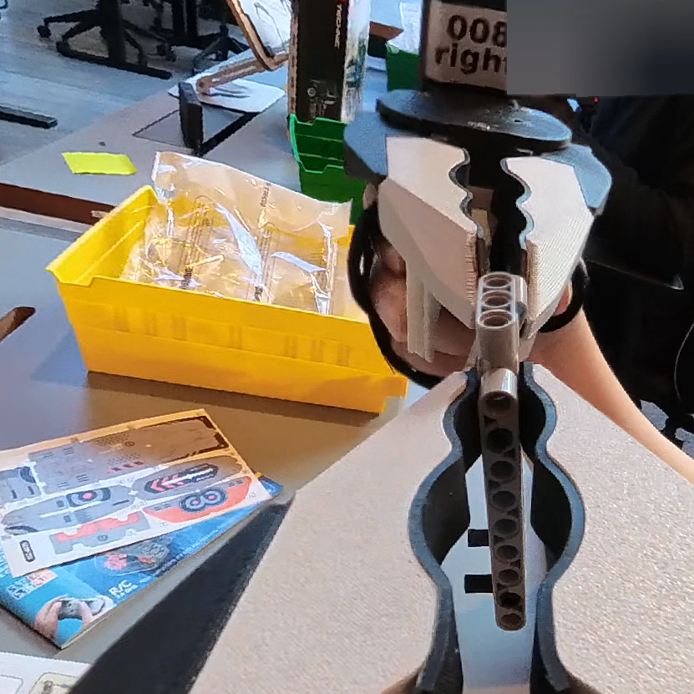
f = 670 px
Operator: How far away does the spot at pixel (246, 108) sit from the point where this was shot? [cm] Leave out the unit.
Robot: 141.9
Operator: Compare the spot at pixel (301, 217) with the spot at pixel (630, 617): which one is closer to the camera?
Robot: spot at pixel (630, 617)
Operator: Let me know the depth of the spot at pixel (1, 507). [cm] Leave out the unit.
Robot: 52.1
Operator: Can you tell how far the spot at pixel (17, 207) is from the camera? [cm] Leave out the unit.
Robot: 98.5
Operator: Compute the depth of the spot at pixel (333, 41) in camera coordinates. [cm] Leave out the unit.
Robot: 115.8
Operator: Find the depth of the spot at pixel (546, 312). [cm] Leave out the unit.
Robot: 16.2
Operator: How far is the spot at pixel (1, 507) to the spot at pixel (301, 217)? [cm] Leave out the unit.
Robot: 38.7
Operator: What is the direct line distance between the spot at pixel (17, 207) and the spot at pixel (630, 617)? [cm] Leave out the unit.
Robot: 102.1
